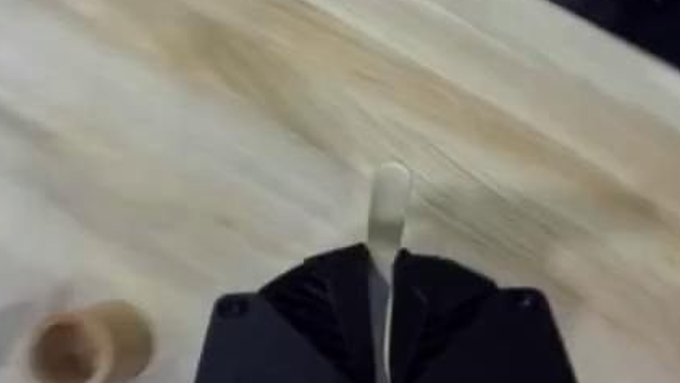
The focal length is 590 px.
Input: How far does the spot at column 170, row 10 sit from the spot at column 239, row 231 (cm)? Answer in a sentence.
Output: Taking depth into account, the spot at column 239, row 231 and the spot at column 170, row 10 are 17.7 cm apart.
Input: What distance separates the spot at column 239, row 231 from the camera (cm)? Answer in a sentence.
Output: Measured from the camera, the spot at column 239, row 231 is 44.0 cm away.
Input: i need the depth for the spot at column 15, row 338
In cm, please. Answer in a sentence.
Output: In camera coordinates, the spot at column 15, row 338 has a depth of 45.3 cm.
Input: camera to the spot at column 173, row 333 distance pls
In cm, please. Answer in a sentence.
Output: From where the picture was taken, the spot at column 173, row 333 is about 43.9 cm away.
